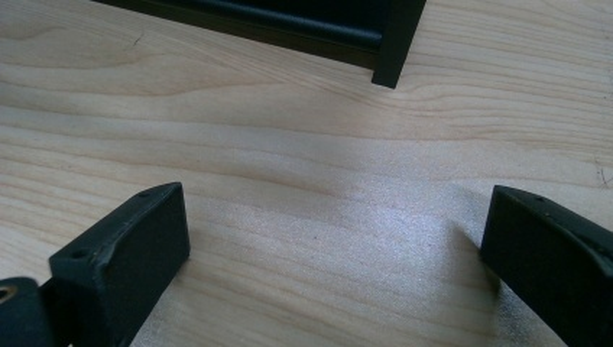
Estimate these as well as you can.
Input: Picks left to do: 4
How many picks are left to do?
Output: 4 picks
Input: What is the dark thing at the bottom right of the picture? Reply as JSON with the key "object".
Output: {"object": "gripper finger"}
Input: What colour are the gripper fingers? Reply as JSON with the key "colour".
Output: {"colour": "black"}
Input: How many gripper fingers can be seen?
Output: Two fingers
Input: camera to point (443, 195) longer than camera to point (195, 333)?
Output: yep
